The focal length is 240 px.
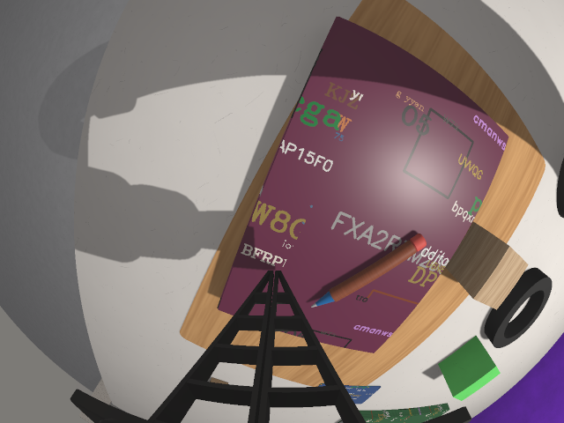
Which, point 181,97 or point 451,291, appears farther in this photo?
point 451,291

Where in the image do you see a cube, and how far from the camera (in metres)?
(486, 266), 0.121 metres

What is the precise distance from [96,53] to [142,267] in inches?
49.45

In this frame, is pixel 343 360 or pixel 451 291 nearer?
pixel 451 291

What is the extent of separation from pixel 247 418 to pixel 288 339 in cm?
23.8

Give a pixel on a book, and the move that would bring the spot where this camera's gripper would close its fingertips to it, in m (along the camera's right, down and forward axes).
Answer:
(366, 188), offset (0.052, -0.051, -0.015)

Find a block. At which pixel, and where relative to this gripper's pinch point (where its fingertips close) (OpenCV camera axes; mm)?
(468, 369), offset (224, 149, 30)

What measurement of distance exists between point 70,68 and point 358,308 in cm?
156.6

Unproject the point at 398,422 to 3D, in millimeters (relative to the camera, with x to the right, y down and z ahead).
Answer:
(199, 360, 253)

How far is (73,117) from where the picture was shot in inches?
32.41

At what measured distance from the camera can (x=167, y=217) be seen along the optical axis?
0.16m

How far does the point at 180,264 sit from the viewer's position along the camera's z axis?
0.17m

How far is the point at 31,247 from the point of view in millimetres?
1159

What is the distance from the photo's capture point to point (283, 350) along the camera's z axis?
0.08 m

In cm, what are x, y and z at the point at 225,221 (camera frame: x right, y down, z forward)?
(-3.9, 0.7, 16.0)

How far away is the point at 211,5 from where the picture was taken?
0.11 meters

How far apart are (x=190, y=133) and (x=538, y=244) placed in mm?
361

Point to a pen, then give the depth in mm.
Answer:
(374, 270), 135 mm

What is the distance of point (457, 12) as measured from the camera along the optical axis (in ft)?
0.31

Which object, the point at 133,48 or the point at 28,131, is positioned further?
the point at 28,131

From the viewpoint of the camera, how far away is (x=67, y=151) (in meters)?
0.88
